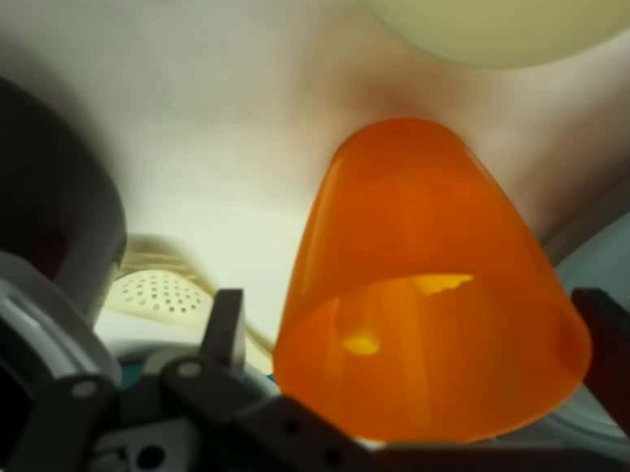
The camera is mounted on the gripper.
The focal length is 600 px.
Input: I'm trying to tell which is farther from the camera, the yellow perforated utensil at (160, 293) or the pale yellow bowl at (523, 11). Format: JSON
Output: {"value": "yellow perforated utensil"}
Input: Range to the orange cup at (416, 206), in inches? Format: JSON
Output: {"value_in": 5.6}
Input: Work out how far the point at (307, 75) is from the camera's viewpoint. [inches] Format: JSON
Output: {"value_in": 7.2}
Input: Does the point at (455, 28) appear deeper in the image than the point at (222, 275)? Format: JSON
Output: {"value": false}
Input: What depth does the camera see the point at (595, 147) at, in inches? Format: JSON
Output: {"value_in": 7.8}
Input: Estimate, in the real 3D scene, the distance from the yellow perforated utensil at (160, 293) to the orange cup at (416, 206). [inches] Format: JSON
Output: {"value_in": 5.4}
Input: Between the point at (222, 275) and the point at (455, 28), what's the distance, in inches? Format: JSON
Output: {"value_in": 5.7}
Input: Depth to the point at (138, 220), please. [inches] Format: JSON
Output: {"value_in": 8.9}
